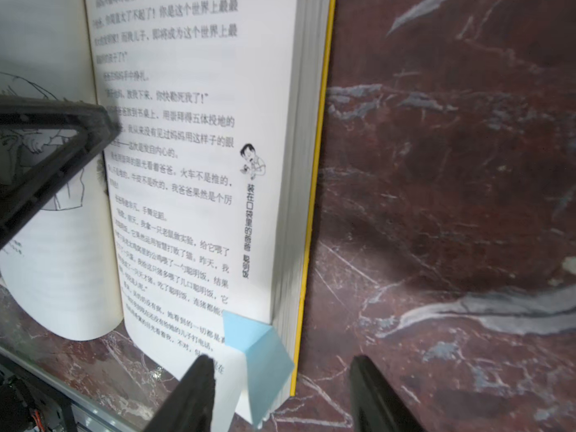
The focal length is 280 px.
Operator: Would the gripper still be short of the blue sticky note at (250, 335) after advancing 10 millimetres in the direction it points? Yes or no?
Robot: yes
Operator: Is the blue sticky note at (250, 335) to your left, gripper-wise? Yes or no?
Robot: yes
